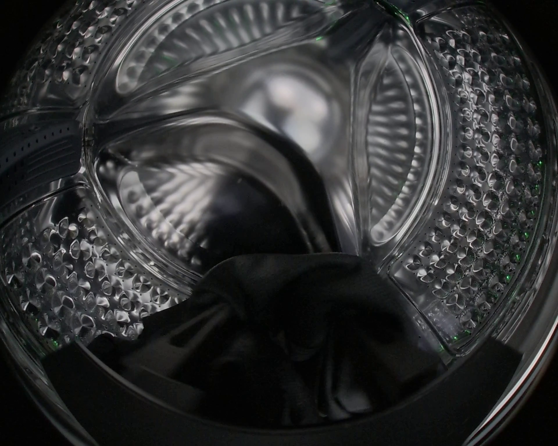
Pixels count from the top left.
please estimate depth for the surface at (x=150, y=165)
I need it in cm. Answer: 11.9 centimetres
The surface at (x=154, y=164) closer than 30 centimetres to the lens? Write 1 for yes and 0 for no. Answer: 1
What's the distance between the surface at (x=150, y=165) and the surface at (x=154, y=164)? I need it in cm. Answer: 0.6 centimetres
